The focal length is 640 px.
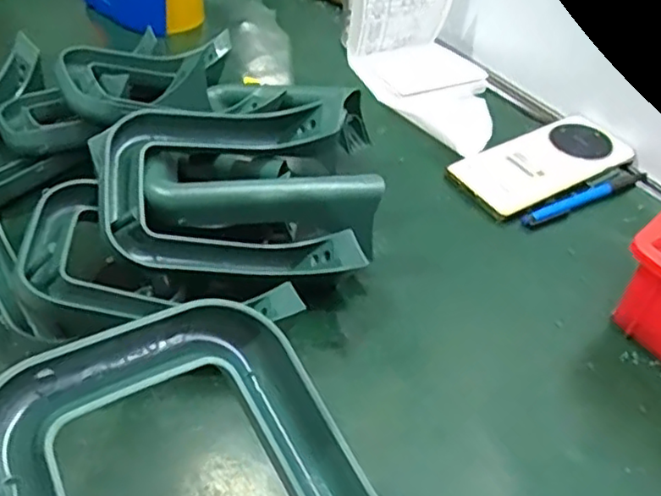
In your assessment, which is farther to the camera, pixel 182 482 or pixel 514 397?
pixel 514 397

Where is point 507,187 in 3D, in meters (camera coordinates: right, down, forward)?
(0.149, -0.051, 0.537)

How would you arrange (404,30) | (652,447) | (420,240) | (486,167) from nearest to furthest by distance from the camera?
(652,447)
(420,240)
(486,167)
(404,30)

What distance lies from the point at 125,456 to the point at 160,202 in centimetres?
15.3

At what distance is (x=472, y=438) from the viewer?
0.374 meters

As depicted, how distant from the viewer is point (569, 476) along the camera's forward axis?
36.0cm

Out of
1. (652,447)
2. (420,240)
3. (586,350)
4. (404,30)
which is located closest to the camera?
(652,447)

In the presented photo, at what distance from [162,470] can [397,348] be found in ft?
0.532

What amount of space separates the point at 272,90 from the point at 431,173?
0.505ft

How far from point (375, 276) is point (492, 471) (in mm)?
161

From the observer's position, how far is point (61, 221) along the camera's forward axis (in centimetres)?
41.0

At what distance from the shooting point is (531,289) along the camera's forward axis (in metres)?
0.471

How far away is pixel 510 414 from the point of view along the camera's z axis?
1.271ft

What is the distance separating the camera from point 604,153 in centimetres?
56.6

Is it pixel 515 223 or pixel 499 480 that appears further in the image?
pixel 515 223

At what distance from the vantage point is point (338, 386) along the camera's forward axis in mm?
387

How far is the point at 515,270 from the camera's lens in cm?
48.6

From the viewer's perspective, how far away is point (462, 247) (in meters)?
0.503

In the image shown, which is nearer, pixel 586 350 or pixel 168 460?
pixel 168 460

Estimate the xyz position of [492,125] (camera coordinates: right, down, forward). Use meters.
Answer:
(0.150, -0.113, 0.590)

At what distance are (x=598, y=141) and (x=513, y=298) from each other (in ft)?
0.673

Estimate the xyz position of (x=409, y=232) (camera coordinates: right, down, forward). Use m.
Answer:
(0.063, -0.012, 0.508)

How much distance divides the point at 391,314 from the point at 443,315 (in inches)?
1.45
